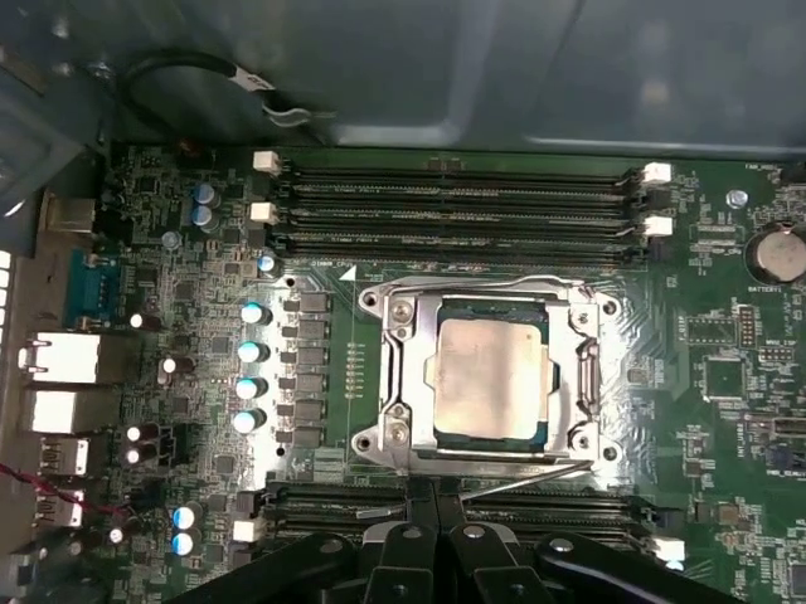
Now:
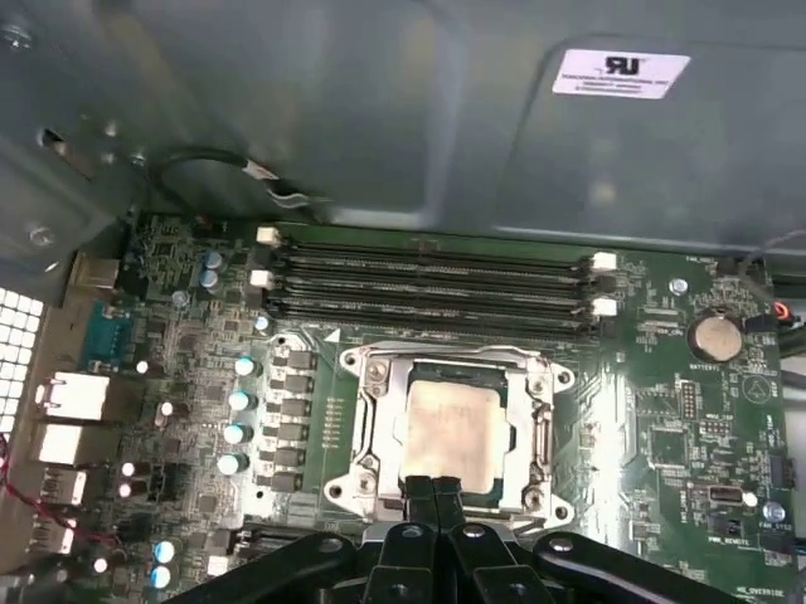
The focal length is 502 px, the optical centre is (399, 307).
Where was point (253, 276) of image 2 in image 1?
[253, 210]
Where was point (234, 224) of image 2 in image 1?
[225, 151]
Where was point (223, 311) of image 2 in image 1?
[222, 252]
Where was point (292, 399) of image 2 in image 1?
[308, 347]
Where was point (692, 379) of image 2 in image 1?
[750, 303]
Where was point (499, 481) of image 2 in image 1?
[543, 424]
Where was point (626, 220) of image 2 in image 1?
[684, 123]
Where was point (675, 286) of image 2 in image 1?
[733, 198]
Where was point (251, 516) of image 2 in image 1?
[274, 474]
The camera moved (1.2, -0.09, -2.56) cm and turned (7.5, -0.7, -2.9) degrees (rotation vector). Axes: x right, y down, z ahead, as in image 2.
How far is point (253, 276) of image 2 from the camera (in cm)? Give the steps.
Same point in image 1: (253, 210)
Lens distortion: small
Corrected for the turn = (253, 210) rotated by (-7.5, 0.7, 2.9) degrees = (265, 270)
Shift in x = 265 - 253 = 12 px
Pixels from centre = 265 - 399 = -134 px
Depth = (focal length * move right - pixels from centre * move ahead) / shift = (502 * 1.2 - (-134) * (-2.56)) / 12 = (602.4 - 343.04) / 12 = 259.36 / 12 = 21.6 cm
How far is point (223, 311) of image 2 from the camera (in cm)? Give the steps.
Same point in image 1: (222, 252)
Lens distortion: small
Corrected for the turn = (222, 252) rotated by (-7.5, 0.7, 2.9) degrees = (231, 309)
Shift in x = 231 - 223 = 8 px, too small to triangulate
Depth by eye ~ 22.8 cm
